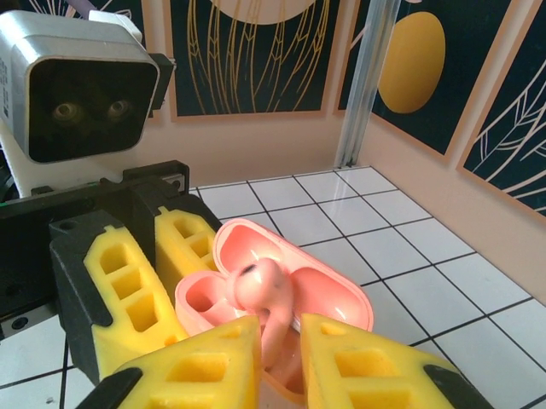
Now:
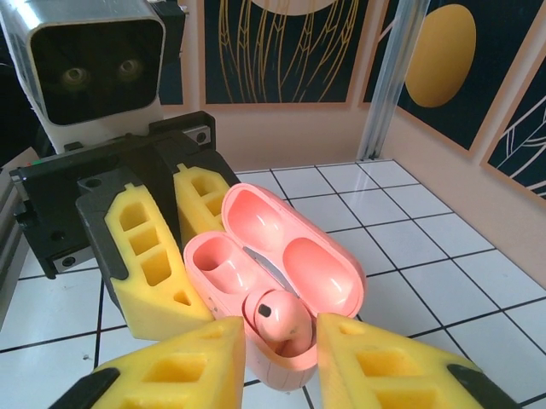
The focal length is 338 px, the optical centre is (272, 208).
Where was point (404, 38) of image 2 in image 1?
[375, 46]
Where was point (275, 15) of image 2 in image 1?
[245, 25]
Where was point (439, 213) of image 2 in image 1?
[419, 219]
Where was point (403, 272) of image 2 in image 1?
[386, 282]
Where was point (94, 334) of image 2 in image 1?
[59, 373]
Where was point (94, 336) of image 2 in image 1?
[59, 375]
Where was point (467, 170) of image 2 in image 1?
[443, 175]
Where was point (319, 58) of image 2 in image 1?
[292, 67]
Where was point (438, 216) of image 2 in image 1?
[418, 221]
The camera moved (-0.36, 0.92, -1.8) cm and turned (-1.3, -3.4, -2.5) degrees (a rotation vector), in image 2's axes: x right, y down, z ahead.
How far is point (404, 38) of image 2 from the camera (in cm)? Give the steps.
Same point in image 1: (375, 46)
Lens distortion: small
Corrected for the turn = (375, 46) rotated by (1.3, 3.4, 2.5) degrees = (406, 38)
Parallax in x = 406 − 404 = 2 px, too small to triangulate
Depth by eye ≈ 67.5 cm
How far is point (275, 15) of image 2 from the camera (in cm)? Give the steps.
Same point in image 1: (245, 25)
Lens distortion: small
Corrected for the turn = (245, 25) rotated by (1.3, 3.4, 2.5) degrees = (273, 15)
Parallax in x = 273 − 275 = -2 px, too small to triangulate
Depth by eye ≈ 59.8 cm
